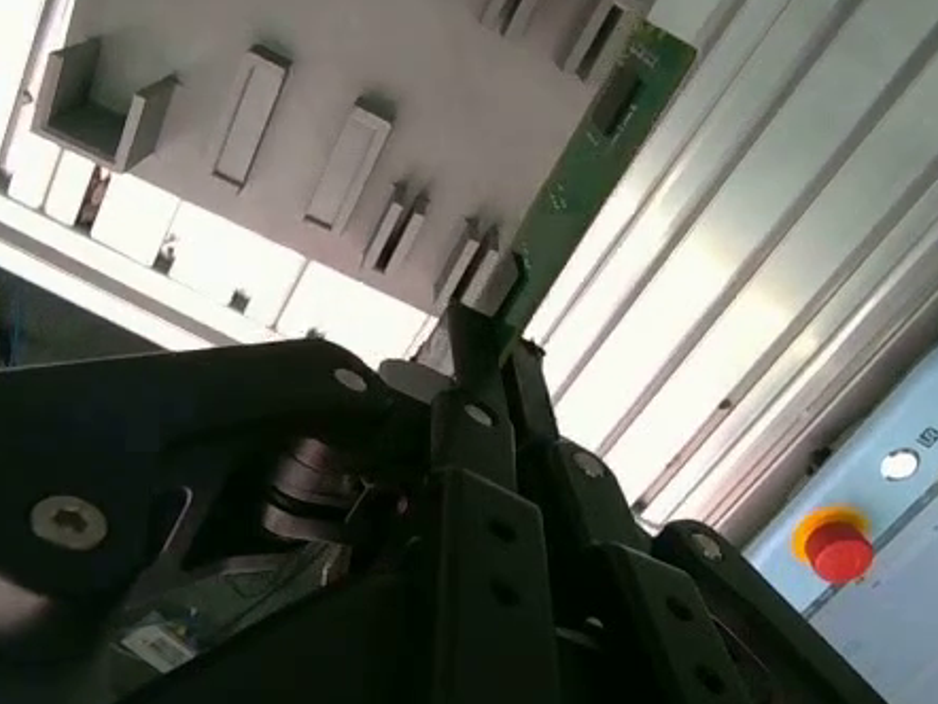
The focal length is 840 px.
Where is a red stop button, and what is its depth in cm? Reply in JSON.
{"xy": [839, 550], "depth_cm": 39.7}
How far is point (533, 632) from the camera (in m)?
0.08
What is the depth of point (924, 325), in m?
0.40
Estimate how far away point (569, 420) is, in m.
0.44
